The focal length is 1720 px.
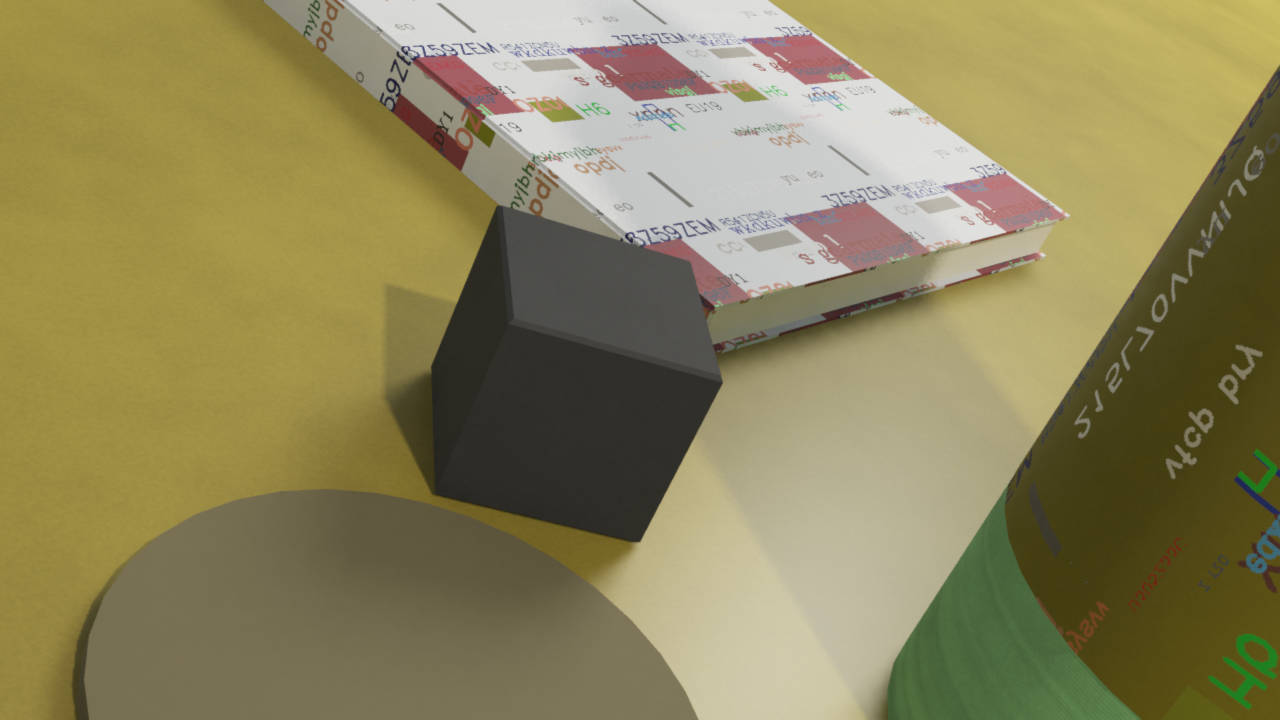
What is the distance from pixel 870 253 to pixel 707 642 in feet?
0.46

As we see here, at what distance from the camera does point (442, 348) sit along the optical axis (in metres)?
0.30

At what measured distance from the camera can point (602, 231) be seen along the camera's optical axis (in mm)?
350

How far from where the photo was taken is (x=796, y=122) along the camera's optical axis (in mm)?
435

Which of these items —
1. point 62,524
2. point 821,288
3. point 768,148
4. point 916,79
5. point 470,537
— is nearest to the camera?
point 62,524

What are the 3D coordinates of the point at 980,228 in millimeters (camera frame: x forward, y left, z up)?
(426, -85, 33)

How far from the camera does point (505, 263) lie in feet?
0.90

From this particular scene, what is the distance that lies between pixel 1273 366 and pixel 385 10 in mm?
238

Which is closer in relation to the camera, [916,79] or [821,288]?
[821,288]

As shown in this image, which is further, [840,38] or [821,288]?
[840,38]

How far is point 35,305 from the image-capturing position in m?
0.28

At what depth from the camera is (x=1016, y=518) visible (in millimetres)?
256

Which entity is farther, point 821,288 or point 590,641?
point 821,288

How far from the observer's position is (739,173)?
395 millimetres

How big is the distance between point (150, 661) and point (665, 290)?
4.21 inches

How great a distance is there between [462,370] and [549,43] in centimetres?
15.4

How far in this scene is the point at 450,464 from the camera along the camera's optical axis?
10.76 inches

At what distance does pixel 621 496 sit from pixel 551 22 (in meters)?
0.18

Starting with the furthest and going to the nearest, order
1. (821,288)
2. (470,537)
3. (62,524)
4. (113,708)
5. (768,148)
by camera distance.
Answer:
(768,148)
(821,288)
(470,537)
(62,524)
(113,708)

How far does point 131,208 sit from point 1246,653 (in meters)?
0.20

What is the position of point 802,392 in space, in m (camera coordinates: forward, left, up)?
(0.353, -0.033, -0.007)

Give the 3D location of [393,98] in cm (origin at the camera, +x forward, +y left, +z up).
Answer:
(38.2, 5.5, 5.8)

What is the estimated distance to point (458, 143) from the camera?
372 mm
